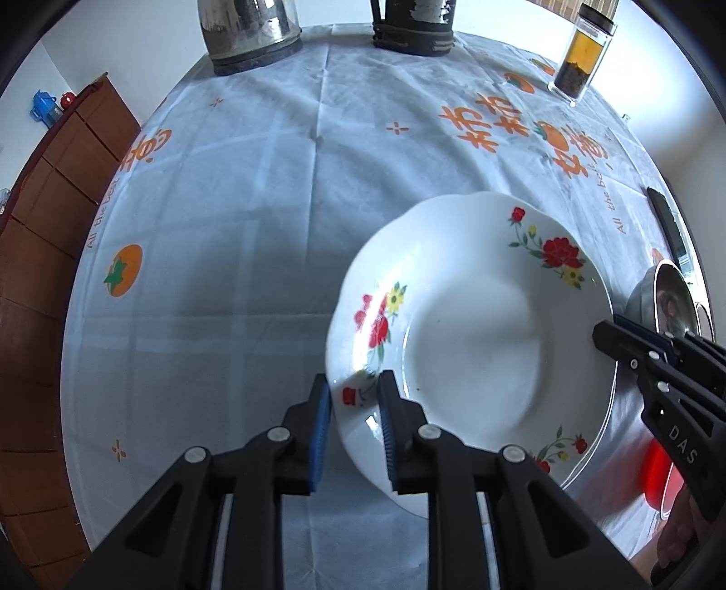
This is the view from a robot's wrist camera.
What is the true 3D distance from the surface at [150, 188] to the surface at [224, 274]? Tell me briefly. Measured point to point, the surface at [150, 188] and the surface at [224, 274] are 16.8 centimetres apart.
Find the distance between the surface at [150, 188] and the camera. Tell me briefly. The range from the camera to the surface at [150, 188] is 21.8 centimetres.
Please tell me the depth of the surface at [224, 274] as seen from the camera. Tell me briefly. From the lens, the surface at [224, 274] is about 18.6 centimetres away.
